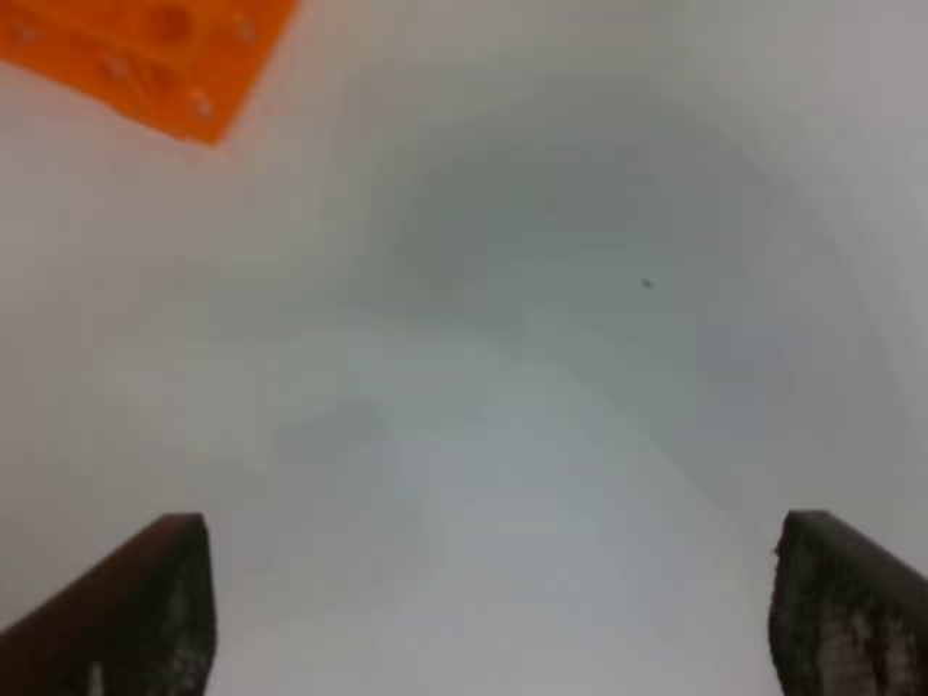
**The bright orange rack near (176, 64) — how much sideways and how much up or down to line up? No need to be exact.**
Left: 91 millimeters, up: 48 millimeters

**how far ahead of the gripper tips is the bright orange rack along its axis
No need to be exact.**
Roughly 206 millimeters

